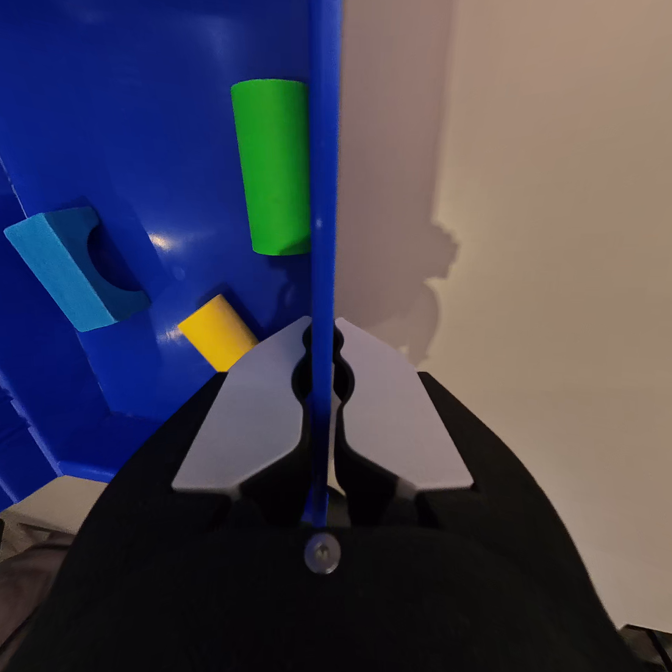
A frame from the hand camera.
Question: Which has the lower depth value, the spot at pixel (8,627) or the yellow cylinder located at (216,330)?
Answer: The yellow cylinder located at (216,330).

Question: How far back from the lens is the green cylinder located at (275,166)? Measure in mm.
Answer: 117 mm.

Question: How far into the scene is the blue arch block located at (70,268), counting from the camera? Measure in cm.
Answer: 15.2 cm.

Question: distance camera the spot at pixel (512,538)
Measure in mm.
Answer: 56 mm.

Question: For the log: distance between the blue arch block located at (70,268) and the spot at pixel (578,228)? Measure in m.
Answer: 0.247 m.

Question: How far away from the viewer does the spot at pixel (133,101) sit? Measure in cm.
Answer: 14.1 cm.

